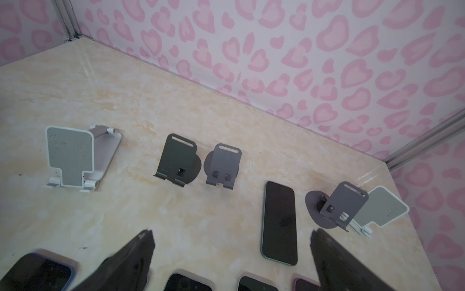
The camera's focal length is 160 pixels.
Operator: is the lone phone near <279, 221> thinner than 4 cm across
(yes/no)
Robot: No.
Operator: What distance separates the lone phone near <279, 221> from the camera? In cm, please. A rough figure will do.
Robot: Maybe 33 cm.
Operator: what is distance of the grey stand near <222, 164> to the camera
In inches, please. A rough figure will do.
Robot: 13 in from the camera.
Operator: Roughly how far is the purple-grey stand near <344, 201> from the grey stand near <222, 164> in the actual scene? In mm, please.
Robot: Roughly 253 mm.
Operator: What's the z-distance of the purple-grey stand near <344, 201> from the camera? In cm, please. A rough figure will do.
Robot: Close to 32 cm.
